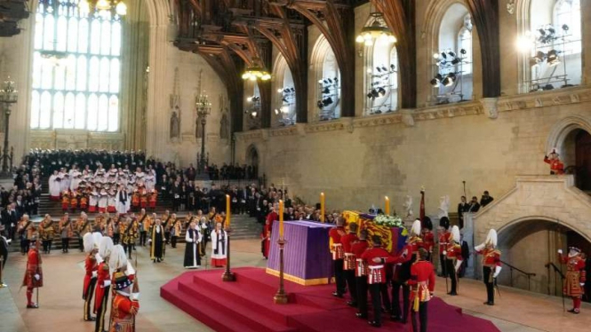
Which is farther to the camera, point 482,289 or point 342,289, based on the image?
point 482,289

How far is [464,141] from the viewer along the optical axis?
1789cm

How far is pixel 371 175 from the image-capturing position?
22.3 m

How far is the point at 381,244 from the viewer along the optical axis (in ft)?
27.7

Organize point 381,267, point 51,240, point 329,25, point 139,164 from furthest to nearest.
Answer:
1. point 139,164
2. point 329,25
3. point 51,240
4. point 381,267

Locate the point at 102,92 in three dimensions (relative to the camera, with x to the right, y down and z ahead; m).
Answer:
(-13.60, -5.17, 36.41)

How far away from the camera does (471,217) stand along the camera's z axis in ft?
51.0

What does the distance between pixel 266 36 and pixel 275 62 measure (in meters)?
2.97

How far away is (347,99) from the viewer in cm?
2355

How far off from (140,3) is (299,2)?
19.4 metres

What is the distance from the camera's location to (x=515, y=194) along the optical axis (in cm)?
1437

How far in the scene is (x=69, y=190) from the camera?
23594mm

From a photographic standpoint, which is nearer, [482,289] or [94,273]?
[94,273]

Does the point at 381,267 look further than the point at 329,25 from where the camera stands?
No

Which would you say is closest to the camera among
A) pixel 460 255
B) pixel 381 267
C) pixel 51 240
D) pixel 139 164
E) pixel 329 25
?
pixel 381 267

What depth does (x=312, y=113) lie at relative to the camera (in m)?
26.8

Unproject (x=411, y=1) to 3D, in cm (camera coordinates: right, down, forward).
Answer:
(454, -648, 2030)

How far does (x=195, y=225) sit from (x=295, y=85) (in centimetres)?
1307

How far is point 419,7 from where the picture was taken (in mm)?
20141

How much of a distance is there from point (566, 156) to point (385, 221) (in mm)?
9517

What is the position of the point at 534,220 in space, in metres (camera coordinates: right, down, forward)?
(7.05, 1.61, 15.23)

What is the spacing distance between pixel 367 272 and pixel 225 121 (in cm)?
2694

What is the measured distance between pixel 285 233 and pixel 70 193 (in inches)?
622
